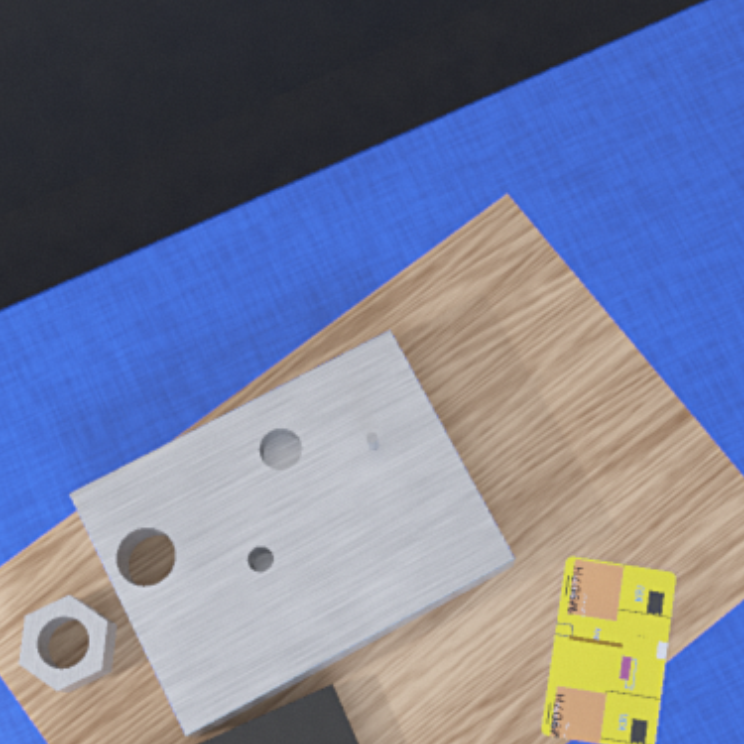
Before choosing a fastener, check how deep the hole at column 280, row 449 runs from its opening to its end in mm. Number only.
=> 15
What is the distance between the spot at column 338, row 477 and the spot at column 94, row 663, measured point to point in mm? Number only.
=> 142
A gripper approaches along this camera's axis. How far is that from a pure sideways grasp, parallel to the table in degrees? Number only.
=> 75
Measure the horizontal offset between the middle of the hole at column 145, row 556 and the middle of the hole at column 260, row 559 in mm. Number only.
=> 54
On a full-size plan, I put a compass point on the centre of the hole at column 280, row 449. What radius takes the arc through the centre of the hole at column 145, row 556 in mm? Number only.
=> 80
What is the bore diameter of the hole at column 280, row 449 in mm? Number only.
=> 20
